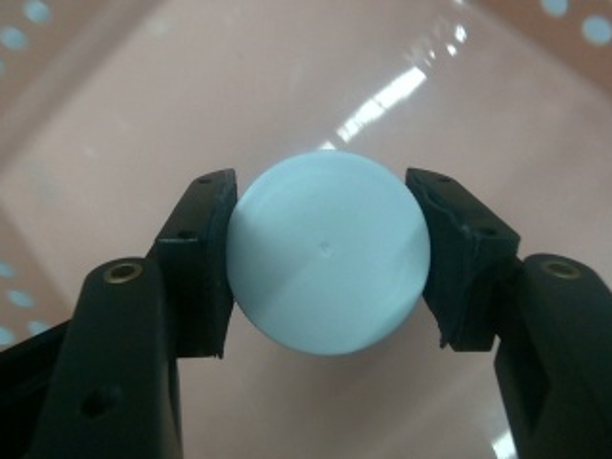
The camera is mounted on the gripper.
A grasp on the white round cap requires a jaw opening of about 1.5 inches.
